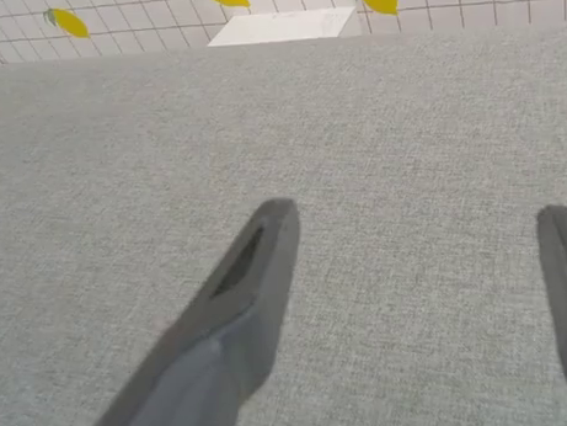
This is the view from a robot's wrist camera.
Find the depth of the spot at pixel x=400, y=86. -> 30.3 cm
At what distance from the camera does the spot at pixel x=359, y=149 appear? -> 27.1 cm
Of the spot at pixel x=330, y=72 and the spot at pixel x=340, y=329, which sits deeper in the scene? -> the spot at pixel x=330, y=72
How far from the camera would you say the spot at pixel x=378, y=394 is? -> 18.3 cm
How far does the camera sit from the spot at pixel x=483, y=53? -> 31.1 cm
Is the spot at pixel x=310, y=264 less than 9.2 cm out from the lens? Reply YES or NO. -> NO
